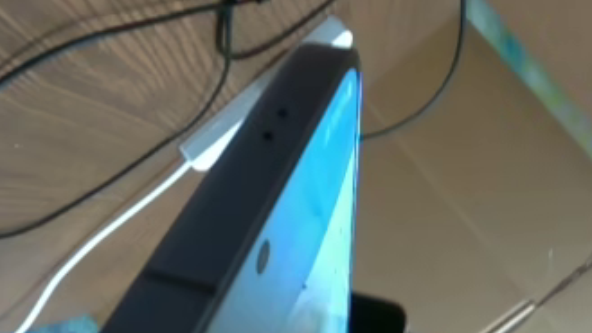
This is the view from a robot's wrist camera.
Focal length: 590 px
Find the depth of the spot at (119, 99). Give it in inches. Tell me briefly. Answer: The depth of the spot at (119, 99) is 16.8 in.
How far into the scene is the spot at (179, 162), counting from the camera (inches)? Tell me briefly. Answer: From the lens, the spot at (179, 162) is about 24.5 in away.
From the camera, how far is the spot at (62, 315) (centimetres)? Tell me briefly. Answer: The spot at (62, 315) sits 82.9 cm from the camera.
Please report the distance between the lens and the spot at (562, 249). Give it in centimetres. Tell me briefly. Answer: In camera coordinates, the spot at (562, 249) has a depth of 94.2 cm.
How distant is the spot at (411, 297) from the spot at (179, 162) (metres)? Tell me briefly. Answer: The distance from the spot at (179, 162) to the spot at (411, 297) is 0.504 m.
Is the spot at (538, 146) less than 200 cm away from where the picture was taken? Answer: Yes.
